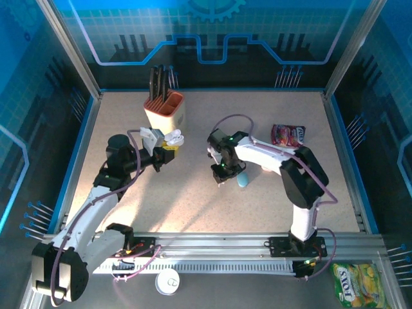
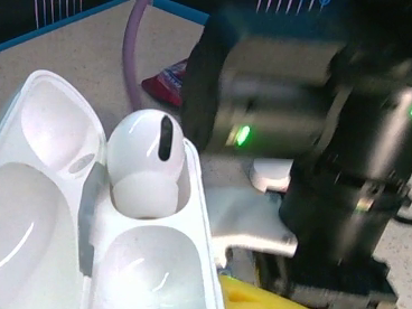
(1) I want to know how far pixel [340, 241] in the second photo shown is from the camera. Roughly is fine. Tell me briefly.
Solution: About 245 mm from the camera.
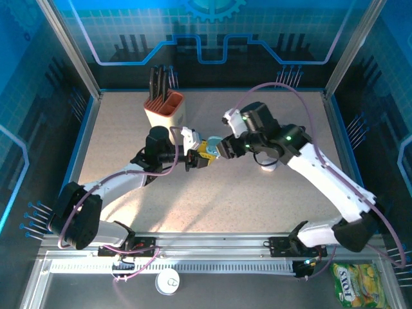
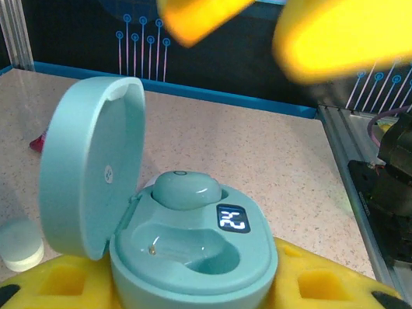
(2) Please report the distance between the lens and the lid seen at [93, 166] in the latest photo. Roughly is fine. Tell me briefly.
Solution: Looks like 67 mm.
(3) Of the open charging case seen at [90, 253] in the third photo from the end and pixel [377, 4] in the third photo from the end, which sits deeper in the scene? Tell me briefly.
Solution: Pixel [377, 4] in the third photo from the end is more distant.
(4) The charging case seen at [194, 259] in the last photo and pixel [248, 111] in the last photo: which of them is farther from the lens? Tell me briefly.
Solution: The farther one is pixel [248, 111] in the last photo.
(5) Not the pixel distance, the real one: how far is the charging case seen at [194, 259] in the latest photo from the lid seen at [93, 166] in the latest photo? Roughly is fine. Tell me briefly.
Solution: About 31 mm, straight-line.
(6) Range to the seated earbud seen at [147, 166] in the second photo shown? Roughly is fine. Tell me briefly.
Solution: 75 mm from the camera.
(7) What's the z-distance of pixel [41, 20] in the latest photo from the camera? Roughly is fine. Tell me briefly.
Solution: 673 mm from the camera.
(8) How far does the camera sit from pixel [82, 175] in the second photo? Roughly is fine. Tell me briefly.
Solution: Approximately 74 mm.
